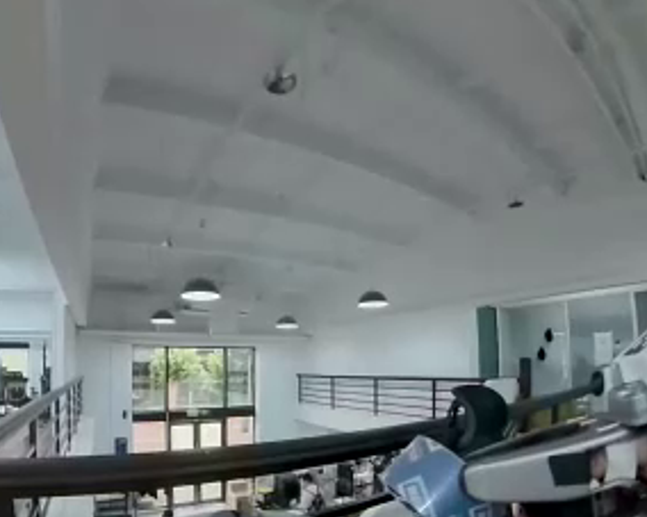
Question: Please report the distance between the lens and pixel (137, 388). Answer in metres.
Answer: 6.08m

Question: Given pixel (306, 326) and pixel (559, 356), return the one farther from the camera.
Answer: pixel (306, 326)

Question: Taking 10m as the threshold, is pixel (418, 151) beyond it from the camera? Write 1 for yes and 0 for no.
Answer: 0

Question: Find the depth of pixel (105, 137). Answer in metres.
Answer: 3.39m

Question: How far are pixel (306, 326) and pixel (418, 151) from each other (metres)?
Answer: 5.14m

